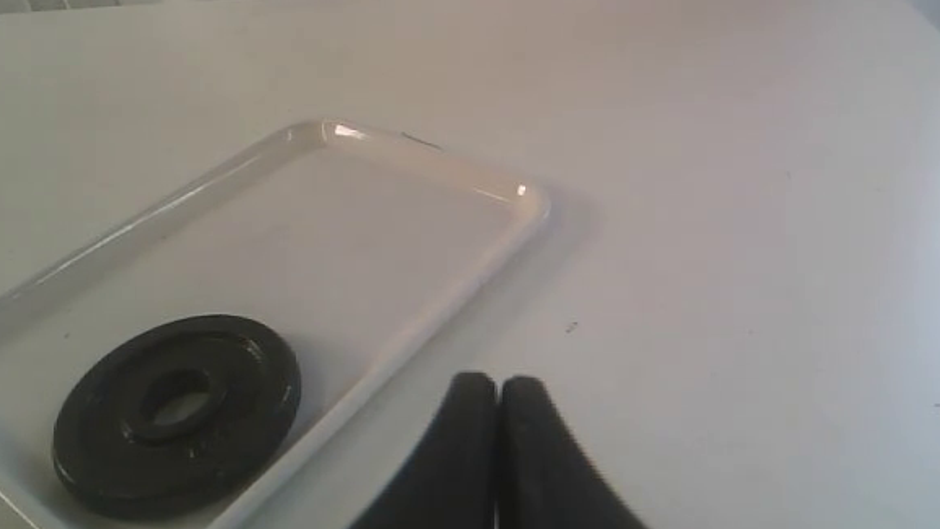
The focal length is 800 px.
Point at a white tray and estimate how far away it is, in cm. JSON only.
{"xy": [348, 238], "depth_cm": 44.3}
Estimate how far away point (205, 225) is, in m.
0.468
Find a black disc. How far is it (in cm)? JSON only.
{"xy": [135, 454], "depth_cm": 31.0}
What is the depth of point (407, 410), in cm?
34.0
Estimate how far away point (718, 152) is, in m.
0.473
